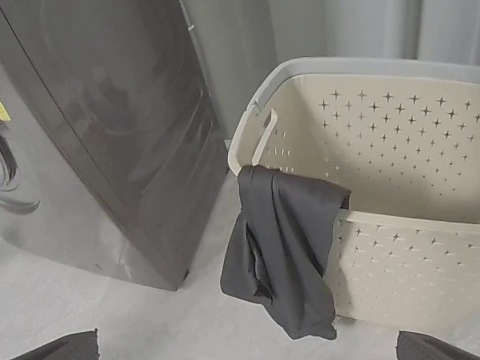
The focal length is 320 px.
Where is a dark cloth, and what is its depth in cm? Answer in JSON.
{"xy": [278, 252], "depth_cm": 33.1}
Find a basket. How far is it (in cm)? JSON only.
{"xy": [458, 164], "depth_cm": 47.6}
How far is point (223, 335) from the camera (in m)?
0.550
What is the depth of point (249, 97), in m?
0.841
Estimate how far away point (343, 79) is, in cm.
46.1
